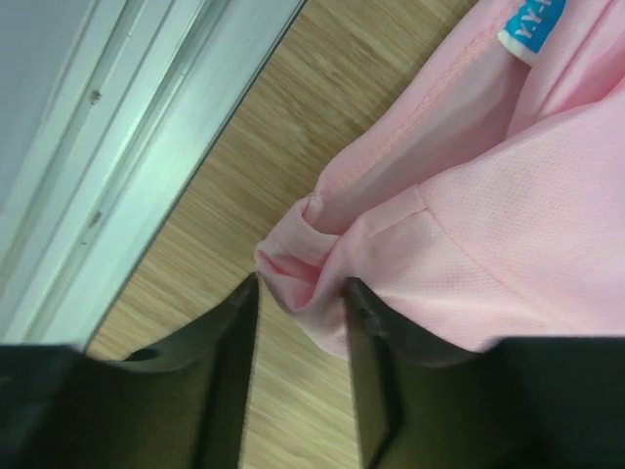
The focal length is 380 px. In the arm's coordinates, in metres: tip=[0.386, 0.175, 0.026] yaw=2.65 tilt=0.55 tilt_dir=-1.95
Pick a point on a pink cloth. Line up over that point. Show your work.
Pink cloth: pixel (476, 205)
Spot straight below the gripper: (304, 283)
Error right in the image ≈ 0.058 m
Error up in the image ≈ 0.034 m
Image right, in the arm's axes = (cos(yaw), sin(yaw)) = (cos(2.65), sin(2.65)) = (-0.882, 0.472)
Image up, in the arm's axes = (-sin(yaw), cos(yaw)) = (-0.472, -0.882)
Move = error right × image right + error up × image up = 0.058 × (-0.882, 0.472) + 0.034 × (-0.472, -0.882) = (-0.067, -0.003) m
New position = tip + move = (0.386, 0.175) + (-0.067, -0.003) = (0.319, 0.172) m
Length of the move = √((-0.067)² + (-0.003)²) = 0.067 m
Lined up to begin with (within 0.02 m)? 0.067 ≥ 0.02, so no
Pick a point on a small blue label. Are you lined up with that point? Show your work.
Small blue label: pixel (530, 26)
Spot straight below the gripper: (304, 283)
Error right in the image ≈ 0.070 m
Error up in the image ≈ 0.090 m
Image right, in the arm's axes = (cos(yaw), sin(yaw)) = (cos(2.65), sin(2.65)) = (-0.882, 0.472)
Image up, in the arm's axes = (-sin(yaw), cos(yaw)) = (-0.472, -0.882)
Move = error right × image right + error up × image up = 0.070 × (-0.882, 0.472) + 0.090 × (-0.472, -0.882) = (-0.104, -0.046) m
New position = tip + move = (0.386, 0.175) + (-0.104, -0.046) = (0.282, 0.129) m
Length of the move = √((-0.104)² + (-0.046)²) = 0.114 m
Lined up (within 0.02 m)? 0.114 ≥ 0.02, so no
